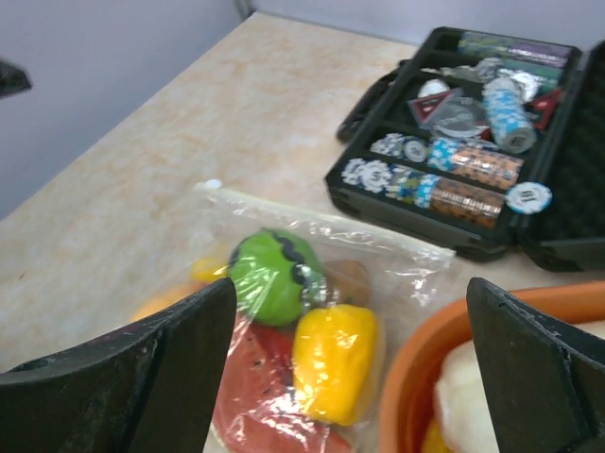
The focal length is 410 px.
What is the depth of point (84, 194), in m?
0.58
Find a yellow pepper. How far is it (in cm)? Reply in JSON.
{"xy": [337, 348], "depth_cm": 31.0}
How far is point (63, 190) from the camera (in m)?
0.59
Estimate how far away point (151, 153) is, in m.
0.61
